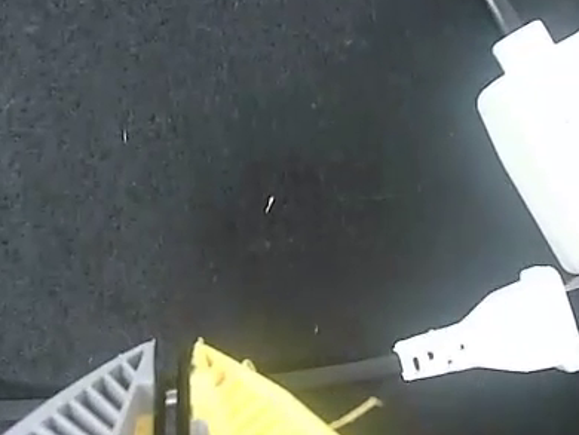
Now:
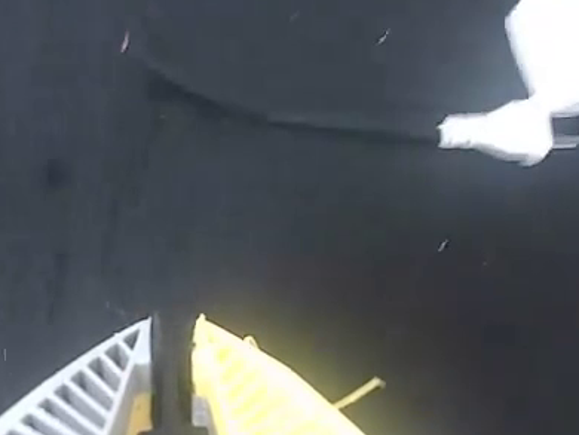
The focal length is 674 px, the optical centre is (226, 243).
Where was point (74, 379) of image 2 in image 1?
on the gripper
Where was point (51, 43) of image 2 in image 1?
out of view
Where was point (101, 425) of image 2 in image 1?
on the gripper
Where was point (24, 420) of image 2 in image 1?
on the gripper
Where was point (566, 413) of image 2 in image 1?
out of view
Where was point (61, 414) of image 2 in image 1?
on the gripper
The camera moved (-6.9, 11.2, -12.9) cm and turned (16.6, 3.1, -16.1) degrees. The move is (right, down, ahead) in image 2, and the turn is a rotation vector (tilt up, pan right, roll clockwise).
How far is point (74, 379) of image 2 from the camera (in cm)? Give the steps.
Match in image 1: it moves with the camera, so can't triangulate
Estimated depth ≈ 11.0 cm
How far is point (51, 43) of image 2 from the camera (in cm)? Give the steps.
Match in image 1: out of view, so can't triangulate
Estimated depth ≈ 26.3 cm
